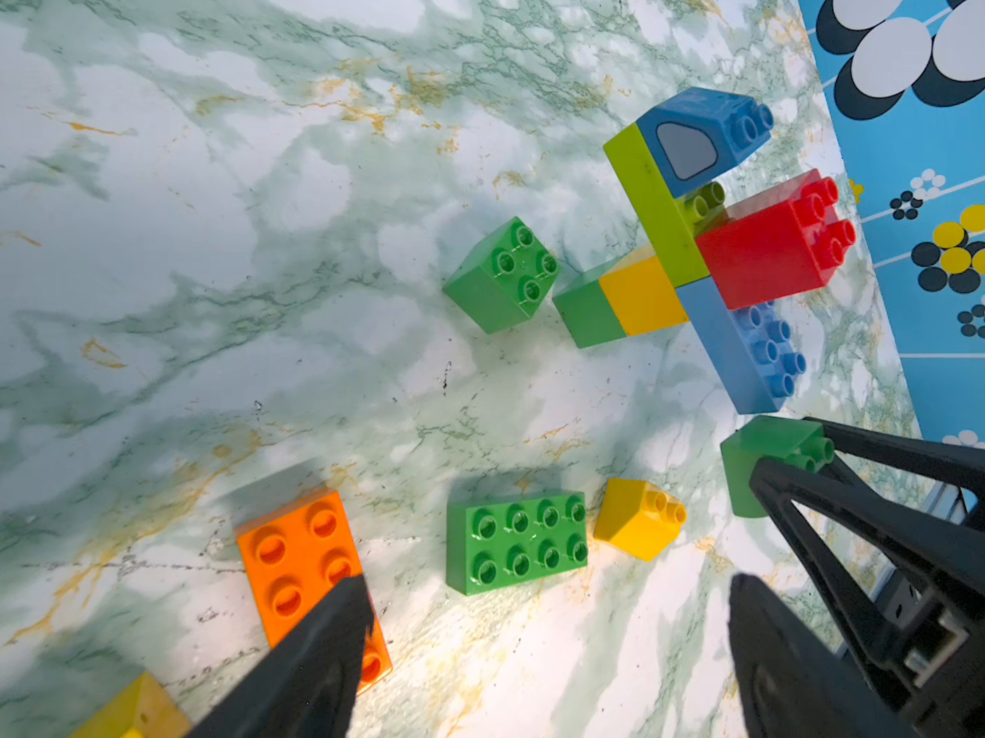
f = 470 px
left or right: which way must the yellow brick at (642, 519) be moved to line up with the gripper? Answer: left
From the viewpoint of the camera, is the orange brick at (299, 551) to the right or left of the green brick at (515, 540)? Answer: left
The yellow brick at (642, 519) is the target. Does the orange brick at (299, 551) need to go farther from the camera or closer to it to reach it? Answer with one word. Answer: farther
